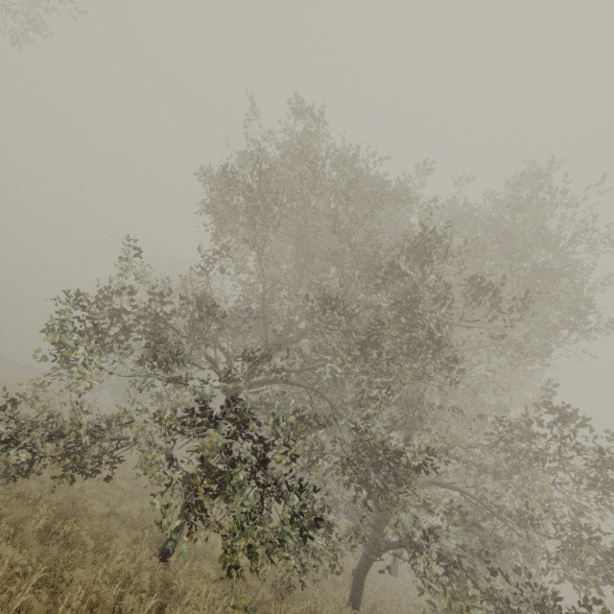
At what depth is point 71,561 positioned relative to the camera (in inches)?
224

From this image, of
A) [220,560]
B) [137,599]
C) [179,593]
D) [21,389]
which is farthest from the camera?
[21,389]

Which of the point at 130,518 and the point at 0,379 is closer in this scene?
the point at 130,518

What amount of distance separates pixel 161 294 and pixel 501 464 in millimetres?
11055

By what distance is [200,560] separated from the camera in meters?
9.58

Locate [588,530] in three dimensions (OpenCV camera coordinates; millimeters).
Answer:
(6789, 5378, 7402)

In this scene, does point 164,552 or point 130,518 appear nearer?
point 164,552

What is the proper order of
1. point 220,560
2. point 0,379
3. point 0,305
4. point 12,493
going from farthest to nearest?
point 0,305
point 0,379
point 12,493
point 220,560

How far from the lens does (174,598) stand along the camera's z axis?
658cm

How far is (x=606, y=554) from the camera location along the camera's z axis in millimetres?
7418

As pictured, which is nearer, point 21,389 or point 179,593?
point 179,593

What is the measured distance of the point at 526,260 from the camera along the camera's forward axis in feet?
34.9

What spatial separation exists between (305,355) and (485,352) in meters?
14.4

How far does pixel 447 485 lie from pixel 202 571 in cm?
764

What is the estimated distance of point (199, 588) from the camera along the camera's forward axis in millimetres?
6977

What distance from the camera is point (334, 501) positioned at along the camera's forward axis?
563 inches

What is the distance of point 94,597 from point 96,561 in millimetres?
2172

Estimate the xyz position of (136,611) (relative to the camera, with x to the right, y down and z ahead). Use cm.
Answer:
(-308, 551, 555)

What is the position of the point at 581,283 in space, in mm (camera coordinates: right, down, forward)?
(9030, -772, 10086)

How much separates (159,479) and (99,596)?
2.03m

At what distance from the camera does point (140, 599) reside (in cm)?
622

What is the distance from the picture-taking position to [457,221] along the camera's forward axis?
11367 mm
